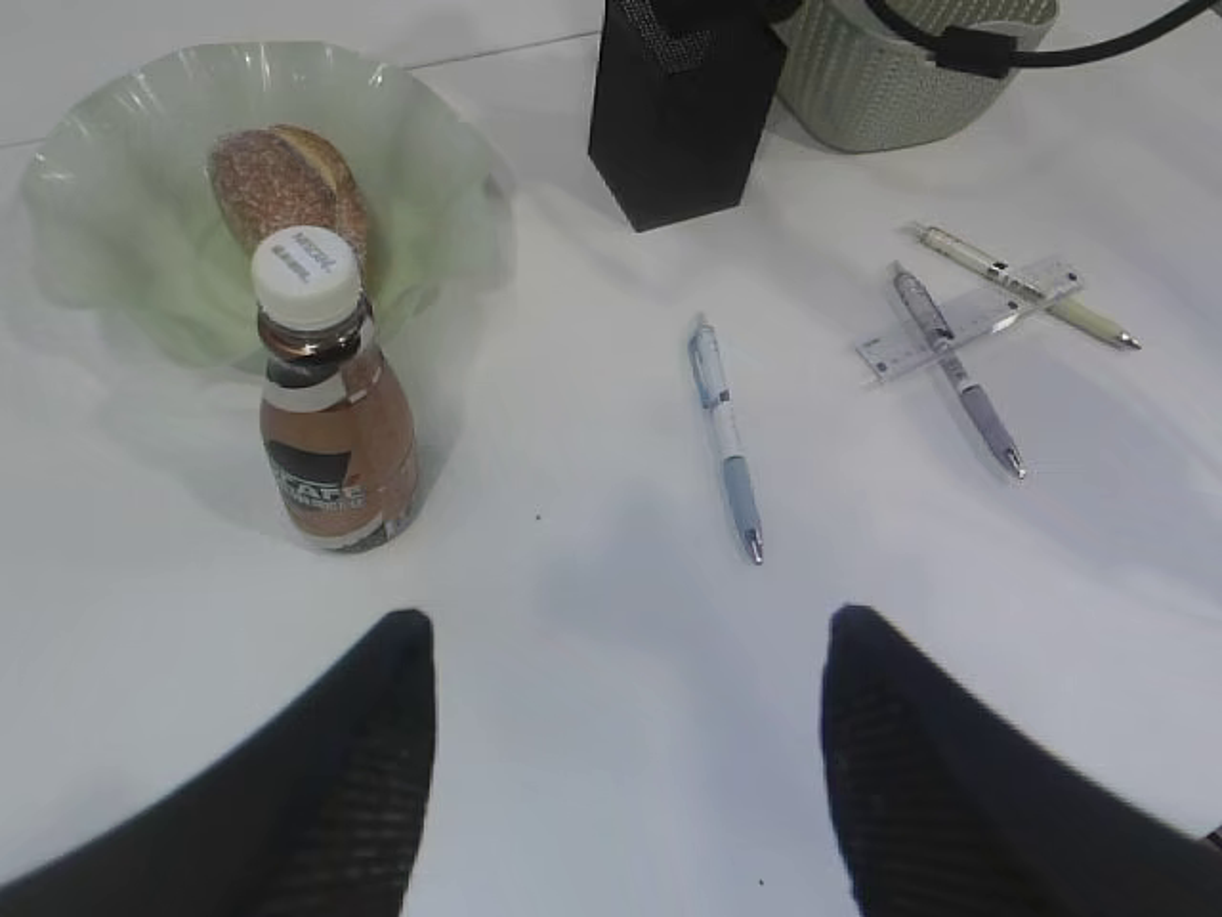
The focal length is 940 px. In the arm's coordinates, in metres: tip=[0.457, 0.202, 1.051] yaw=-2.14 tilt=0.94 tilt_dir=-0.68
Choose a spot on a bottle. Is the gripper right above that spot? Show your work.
Bottle: pixel (337, 415)
Spot straight below the gripper: (508, 904)
Gap right in the picture ≈ -0.076 m
Gap up in the picture ≈ 0.145 m
Picture right, in the arm's axes = (cos(yaw), sin(yaw)) = (cos(-2.14), sin(-2.14)) = (-0.539, -0.842)
Picture up, in the arm's axes = (-sin(yaw), cos(yaw)) = (0.842, -0.539)
Move = gap right · picture right + gap up · picture up = -0.076 · (-0.539, -0.842) + 0.145 · (0.842, -0.539) = (0.163, -0.014) m
New position = tip + move = (0.457, 0.202) + (0.163, -0.014) = (0.620, 0.188) m
Distance to move = √(0.163² + (-0.014)²) = 0.164 m
Lined up (within 0.02 m)? 0.164 ≥ 0.02, so no
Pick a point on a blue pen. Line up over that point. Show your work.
Blue pen: pixel (707, 358)
Spot straight below the gripper: (508, 904)
Gap right in the picture ≈ 0.087 m
Gap up in the picture ≈ 0.256 m
Picture right, in the arm's axes = (cos(yaw), sin(yaw)) = (cos(-2.14), sin(-2.14)) = (-0.539, -0.842)
Picture up, in the arm's axes = (-sin(yaw), cos(yaw)) = (0.842, -0.539)
Move = gap right · picture right + gap up · picture up = 0.087 · (-0.539, -0.842) + 0.256 · (0.842, -0.539) = (0.169, -0.211) m
New position = tip + move = (0.457, 0.202) + (0.169, -0.211) = (0.626, -0.009) m
Distance to move = √(0.169² + (-0.211)²) = 0.270 m
Lined up before moving (within 0.02 m)? 0.270 ≥ 0.02, so no
